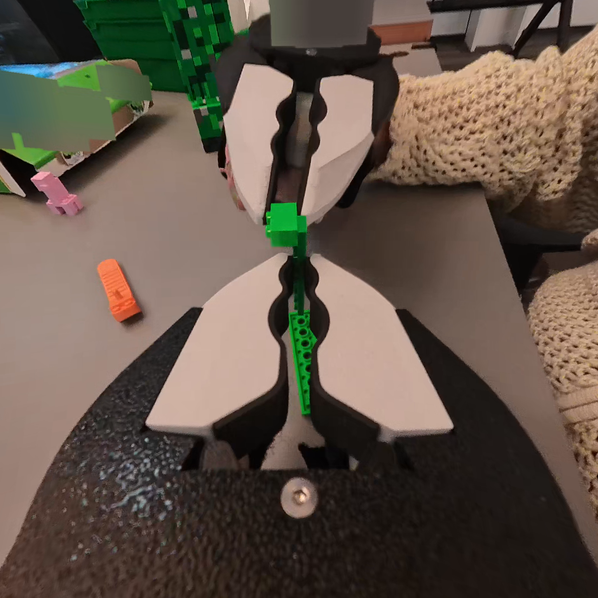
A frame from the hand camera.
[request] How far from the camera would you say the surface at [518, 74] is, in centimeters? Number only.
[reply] 23.0
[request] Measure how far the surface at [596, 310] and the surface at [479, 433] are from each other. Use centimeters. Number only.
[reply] 23.5
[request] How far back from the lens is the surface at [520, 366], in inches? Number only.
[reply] 6.8
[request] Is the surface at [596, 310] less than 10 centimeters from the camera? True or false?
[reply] false
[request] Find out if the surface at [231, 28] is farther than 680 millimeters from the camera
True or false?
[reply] false
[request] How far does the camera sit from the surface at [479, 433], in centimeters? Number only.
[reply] 6.5
